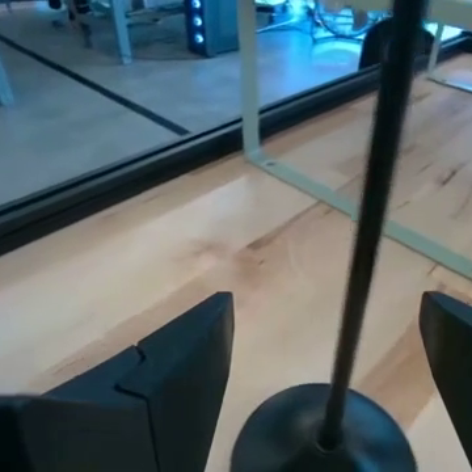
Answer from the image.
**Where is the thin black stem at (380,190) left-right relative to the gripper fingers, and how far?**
6 mm to the right

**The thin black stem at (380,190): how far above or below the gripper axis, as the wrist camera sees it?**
37 mm up

